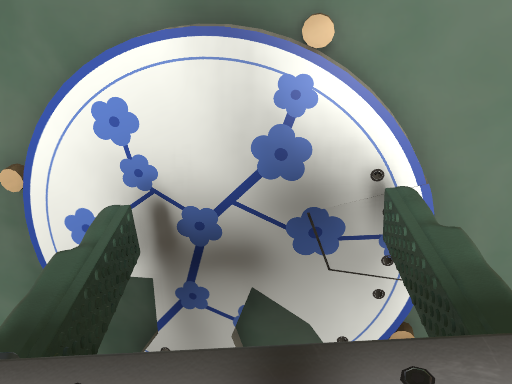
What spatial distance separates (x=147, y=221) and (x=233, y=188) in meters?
0.04

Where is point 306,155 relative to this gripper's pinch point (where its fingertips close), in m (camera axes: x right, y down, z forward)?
(0.020, -0.025, 0.029)

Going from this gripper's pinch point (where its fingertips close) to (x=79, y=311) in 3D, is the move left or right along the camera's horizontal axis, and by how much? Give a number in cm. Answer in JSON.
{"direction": "left", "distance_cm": 4.4}

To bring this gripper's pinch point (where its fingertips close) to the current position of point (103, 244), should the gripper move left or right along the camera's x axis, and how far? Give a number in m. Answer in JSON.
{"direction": "left", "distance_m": 0.045}

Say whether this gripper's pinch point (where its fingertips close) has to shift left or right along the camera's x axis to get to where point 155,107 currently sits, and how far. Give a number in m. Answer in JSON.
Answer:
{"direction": "left", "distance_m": 0.042}

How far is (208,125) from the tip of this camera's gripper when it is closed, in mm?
52

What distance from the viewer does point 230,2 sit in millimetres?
180

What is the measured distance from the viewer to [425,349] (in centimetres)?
7.2

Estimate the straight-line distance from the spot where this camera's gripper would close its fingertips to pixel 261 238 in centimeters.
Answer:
5.0

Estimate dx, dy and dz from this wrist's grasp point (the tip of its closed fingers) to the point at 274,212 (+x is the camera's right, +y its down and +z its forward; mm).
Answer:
(7, -1, 42)

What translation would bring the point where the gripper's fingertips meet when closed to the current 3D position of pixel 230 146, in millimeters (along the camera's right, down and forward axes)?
(-11, -29, 32)

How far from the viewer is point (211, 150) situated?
0.649 ft

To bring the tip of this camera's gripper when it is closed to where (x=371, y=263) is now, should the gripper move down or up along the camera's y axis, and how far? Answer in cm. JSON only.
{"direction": "down", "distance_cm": 2.2}

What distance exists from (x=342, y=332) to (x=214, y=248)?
0.07m

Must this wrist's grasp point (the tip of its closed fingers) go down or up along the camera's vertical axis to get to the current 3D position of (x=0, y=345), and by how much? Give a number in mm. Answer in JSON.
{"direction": "down", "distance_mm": 22}

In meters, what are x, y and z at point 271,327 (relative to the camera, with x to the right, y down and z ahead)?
(0.008, 0.071, 0.245)

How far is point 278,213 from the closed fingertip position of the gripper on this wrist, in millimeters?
43

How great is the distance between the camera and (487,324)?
0.09m

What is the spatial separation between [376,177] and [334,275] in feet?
0.17

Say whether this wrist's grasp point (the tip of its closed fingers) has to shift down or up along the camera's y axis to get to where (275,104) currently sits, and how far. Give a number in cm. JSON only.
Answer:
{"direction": "up", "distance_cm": 4.5}
